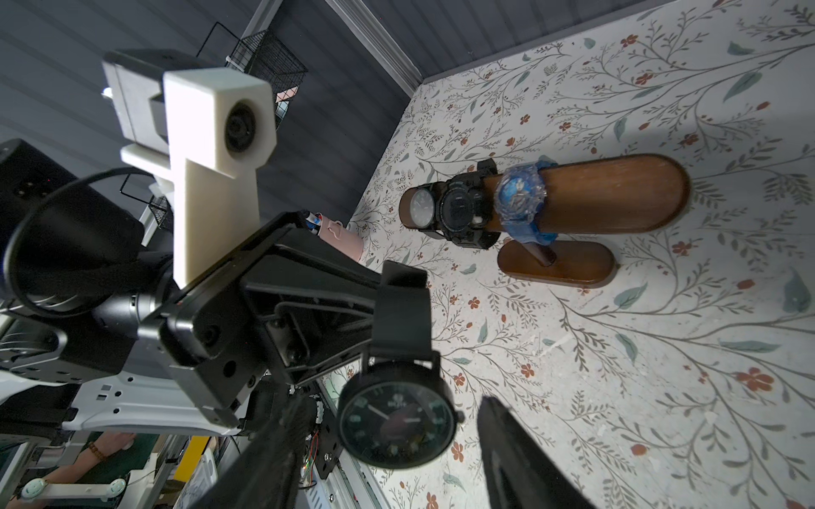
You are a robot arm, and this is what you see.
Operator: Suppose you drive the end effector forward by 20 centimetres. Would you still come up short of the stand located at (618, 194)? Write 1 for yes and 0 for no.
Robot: 0
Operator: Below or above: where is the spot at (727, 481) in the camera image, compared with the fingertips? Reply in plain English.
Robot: In the camera image, the spot at (727, 481) is below the fingertips.
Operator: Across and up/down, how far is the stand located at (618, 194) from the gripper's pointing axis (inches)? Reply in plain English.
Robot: To line the gripper up with the stand located at (618, 194) in its own frame, it should move 5.6 inches to the right and 1.4 inches up.
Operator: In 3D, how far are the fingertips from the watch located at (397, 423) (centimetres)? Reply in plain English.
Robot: The Euclidean distance from the gripper fingertips to the watch located at (397, 423) is 0.7 centimetres.
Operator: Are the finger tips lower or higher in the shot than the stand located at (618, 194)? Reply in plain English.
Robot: The finger tips are lower in the shot.
